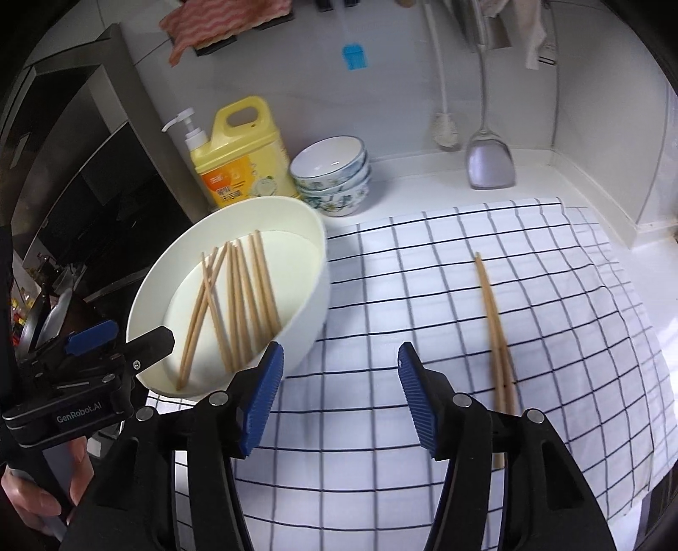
<question>From the camera's point of view, how much farther is the yellow detergent jug @ <243, 157> than the point at <202, 382> in inches? Just the number.</question>
<answer>2.8</answer>
<question>From where this photo was taken, how far away is the hanging spatula @ <489, 163> in inches? Just the number.</question>
<answer>13.0</answer>
<question>For the point at <293, 300> and the point at <428, 141>, whose distance to the camera is larger?</question>
<answer>point at <428, 141></answer>
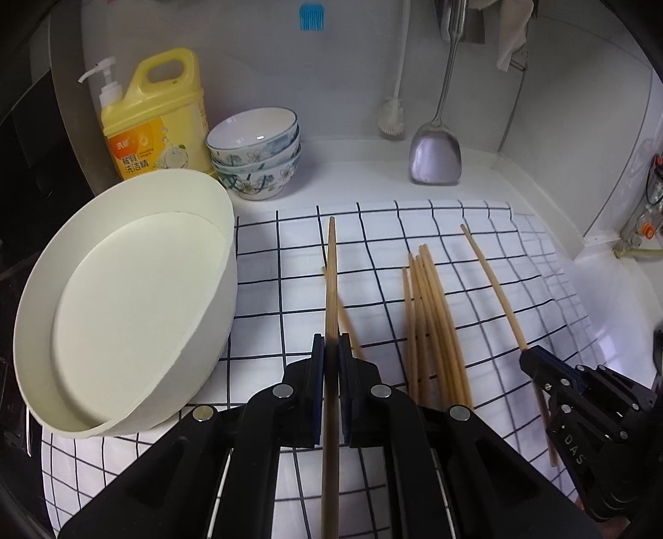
<question>From the camera's point of view, how much farther is the white brush @ <392, 119> than the yellow detergent bottle @ <160, 122> in inches? Just the number.</question>
<answer>5.2</answer>
<question>From where this photo was taken, how far away is the point at <268, 464> in inches? Just the number.</question>
<answer>1.8</answer>
<question>For the single wooden chopstick @ <331, 282> and the metal spatula @ <435, 151>, whose distance to the camera is larger?</question>
<answer>metal spatula</answer>
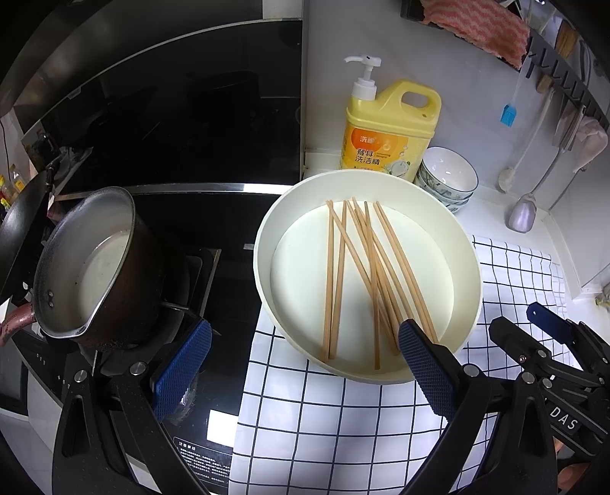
<question>From the camera's point of view, how much farther is the point at <506, 264> than the point at <342, 315> in inches? Just the number.</question>
<answer>2.7</answer>
<question>From where this photo was taken, how far away is the point at <481, 138> in inches? Just the number.</question>
<answer>12.9</answer>
<question>For the point at <279, 344> and the point at <304, 142>, whose distance to the camera is larger?</question>
<answer>point at <304, 142></answer>
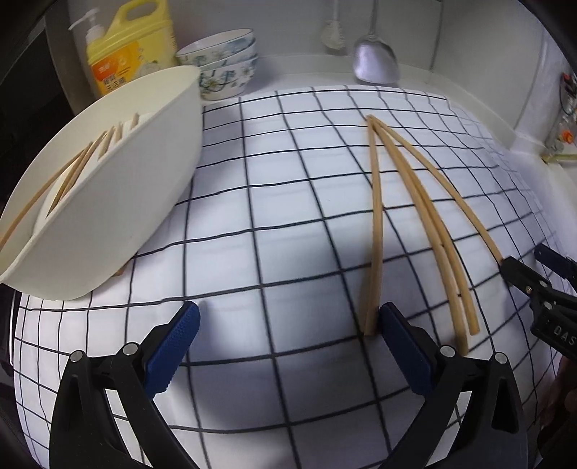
<question>From the camera's point of view, how much farther is the point at <327, 176> than the point at <171, 109> in inches? Just the number.</question>
<answer>2.8</answer>
<question>From where this photo was taken, how far away is the cream holder @ <119, 202> in inches? Just the number.</question>
<answer>3.6</answer>
<question>For the point at <153, 308> and the point at <462, 210>, whose distance to the camera is larger?</question>
<answer>point at <462, 210></answer>
